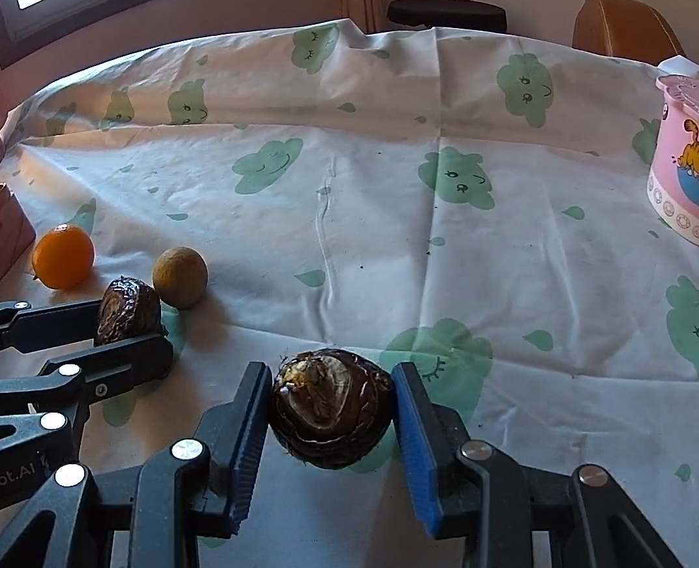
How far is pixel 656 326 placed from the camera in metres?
0.148

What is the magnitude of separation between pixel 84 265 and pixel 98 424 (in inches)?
3.76

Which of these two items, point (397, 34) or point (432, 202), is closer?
point (432, 202)

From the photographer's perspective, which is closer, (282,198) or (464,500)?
(464,500)

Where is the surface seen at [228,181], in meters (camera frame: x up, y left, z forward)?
(0.066, 0.078, 0.246)

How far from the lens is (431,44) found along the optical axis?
27.5 cm

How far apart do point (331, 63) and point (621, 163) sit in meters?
0.238

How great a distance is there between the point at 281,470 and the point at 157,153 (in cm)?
26.9

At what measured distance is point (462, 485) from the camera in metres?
0.071

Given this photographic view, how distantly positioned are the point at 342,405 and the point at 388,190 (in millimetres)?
149

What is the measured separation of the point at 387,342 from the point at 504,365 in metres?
0.047

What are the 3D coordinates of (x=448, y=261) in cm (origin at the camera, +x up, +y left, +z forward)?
(1.0, -4.6, 18.1)

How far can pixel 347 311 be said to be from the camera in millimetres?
168

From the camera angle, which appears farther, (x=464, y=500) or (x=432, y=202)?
(x=432, y=202)

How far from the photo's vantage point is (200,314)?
17.2cm

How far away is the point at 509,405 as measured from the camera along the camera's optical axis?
13.2 centimetres

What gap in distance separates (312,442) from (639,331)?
0.152 metres

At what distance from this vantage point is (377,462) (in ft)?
0.401

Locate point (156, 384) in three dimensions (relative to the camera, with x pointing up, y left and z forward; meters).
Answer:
(-0.042, 0.078, 0.147)

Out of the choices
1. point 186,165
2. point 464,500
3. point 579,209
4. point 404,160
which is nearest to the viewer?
point 464,500

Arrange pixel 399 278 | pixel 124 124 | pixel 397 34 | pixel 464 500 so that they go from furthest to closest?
pixel 124 124
pixel 397 34
pixel 399 278
pixel 464 500

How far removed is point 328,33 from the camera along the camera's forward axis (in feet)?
0.972

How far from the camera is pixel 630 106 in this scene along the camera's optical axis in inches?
9.38
